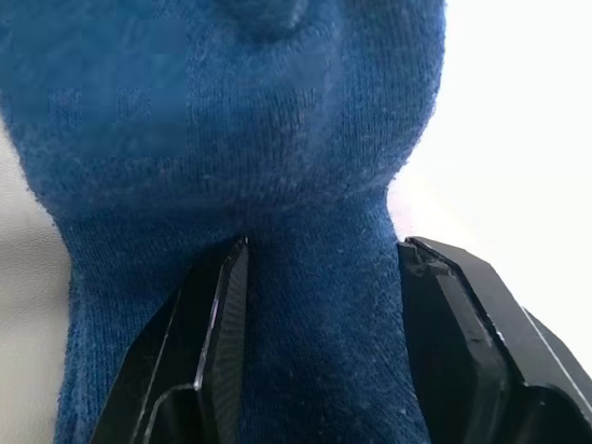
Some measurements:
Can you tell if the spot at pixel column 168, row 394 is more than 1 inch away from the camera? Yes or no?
Yes.

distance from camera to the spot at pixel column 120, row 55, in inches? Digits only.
2.5

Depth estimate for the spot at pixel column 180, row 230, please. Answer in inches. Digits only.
3.3

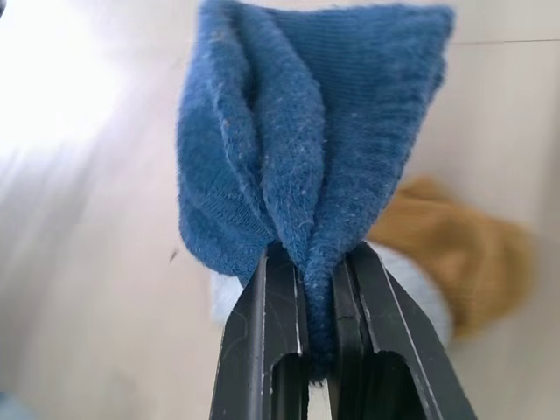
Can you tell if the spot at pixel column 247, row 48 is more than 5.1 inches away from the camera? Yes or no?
No.

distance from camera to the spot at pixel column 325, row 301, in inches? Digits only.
2.7

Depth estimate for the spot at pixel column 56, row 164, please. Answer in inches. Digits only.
16.8

